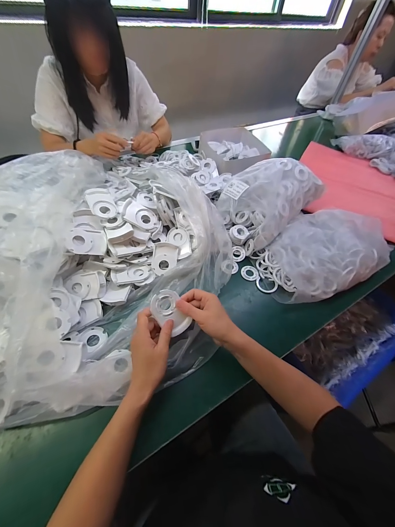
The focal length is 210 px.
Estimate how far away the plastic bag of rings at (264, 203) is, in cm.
61.7
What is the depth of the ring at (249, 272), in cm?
55.3
